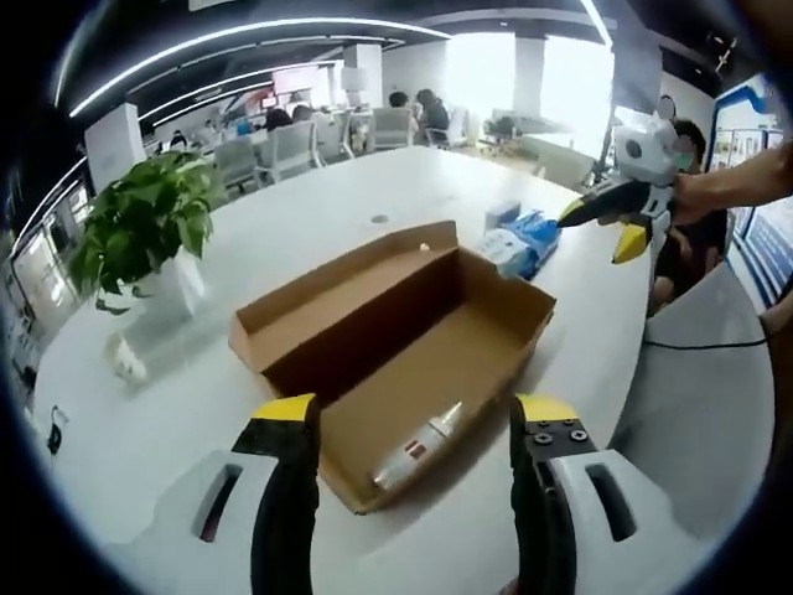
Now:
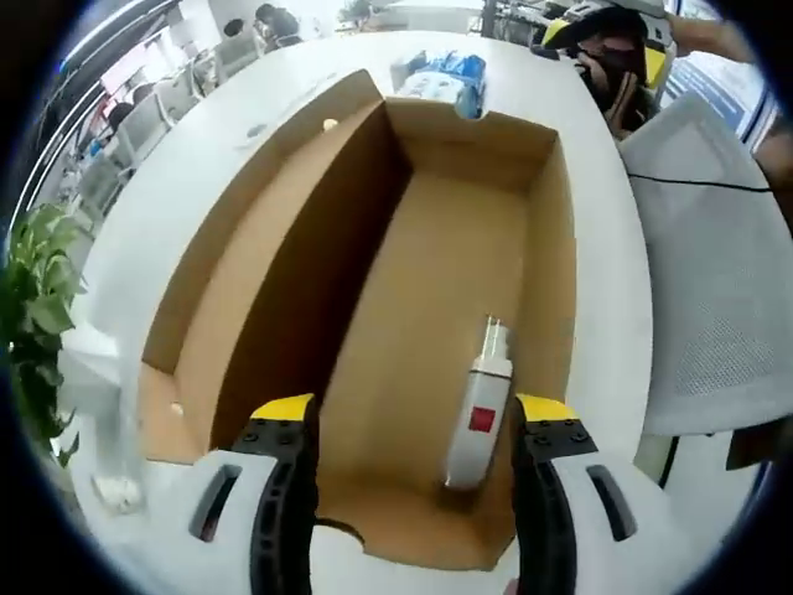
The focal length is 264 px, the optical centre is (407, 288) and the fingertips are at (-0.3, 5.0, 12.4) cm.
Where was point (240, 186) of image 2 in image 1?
[353, 258]
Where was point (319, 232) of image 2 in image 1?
[385, 311]
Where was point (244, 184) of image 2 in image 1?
[356, 258]
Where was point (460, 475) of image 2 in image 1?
[385, 476]
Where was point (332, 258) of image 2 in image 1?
[385, 330]
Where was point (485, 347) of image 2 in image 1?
[443, 414]
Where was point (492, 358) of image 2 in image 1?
[443, 422]
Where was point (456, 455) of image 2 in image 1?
[393, 464]
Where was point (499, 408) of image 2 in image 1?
[430, 449]
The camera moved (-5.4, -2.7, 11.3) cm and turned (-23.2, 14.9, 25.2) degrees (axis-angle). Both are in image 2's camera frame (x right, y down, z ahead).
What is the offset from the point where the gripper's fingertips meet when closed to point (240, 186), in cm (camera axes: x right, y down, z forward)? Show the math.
In image 1: (353, 258)
Lens distortion: too large to triangulate
Estimated depth ≈ 22.4 cm
Right of the camera ≈ -17.8 cm
Down from the camera ≈ -10.9 cm
Offset = (right, down, depth) - fingertips = (-17.8, -10.9, 22.4) - (-0.3, 5.0, 12.4) = (-17.5, -15.9, 10.0) cm
If I closed now, would that point be between the fingertips? no
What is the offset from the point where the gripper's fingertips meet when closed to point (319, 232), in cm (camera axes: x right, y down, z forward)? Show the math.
In image 1: (385, 311)
Lens distortion: too large to triangulate
Estimated depth ≈ 15.6 cm
Right of the camera ≈ -5.6 cm
Down from the camera ≈ -3.5 cm
Offset = (right, down, depth) - fingertips = (-5.6, -3.5, 15.6) - (-0.3, 5.0, 12.4) = (-5.3, -8.5, 3.2) cm
If I closed now, would that point be between the fingertips? no
